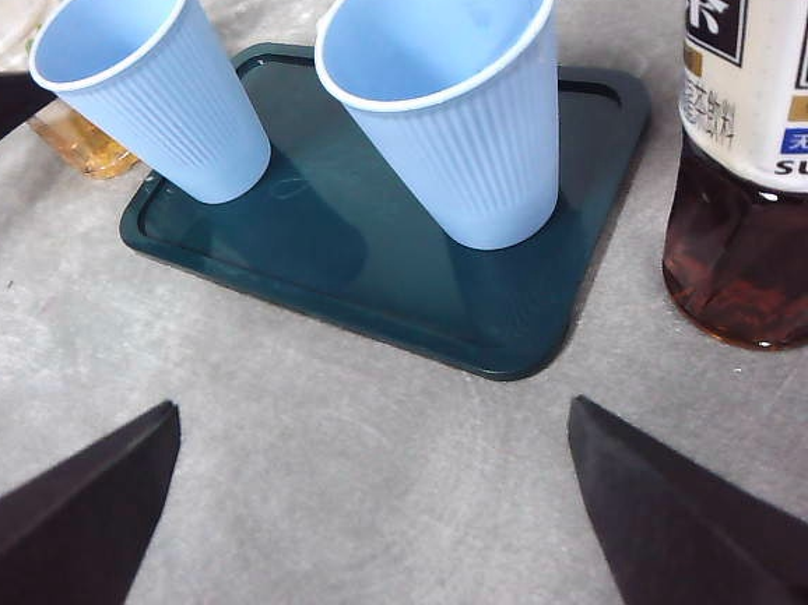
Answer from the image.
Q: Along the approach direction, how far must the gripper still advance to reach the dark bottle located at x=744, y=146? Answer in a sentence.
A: Measured along the approach axis, the fingertips are short of the dark bottle located at x=744, y=146 by 40 millimeters.
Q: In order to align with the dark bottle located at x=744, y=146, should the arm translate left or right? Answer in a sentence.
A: From the hand's current position, the dark bottle located at x=744, y=146 is to the right.
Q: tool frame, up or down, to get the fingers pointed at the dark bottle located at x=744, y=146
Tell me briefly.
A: You'd move up.
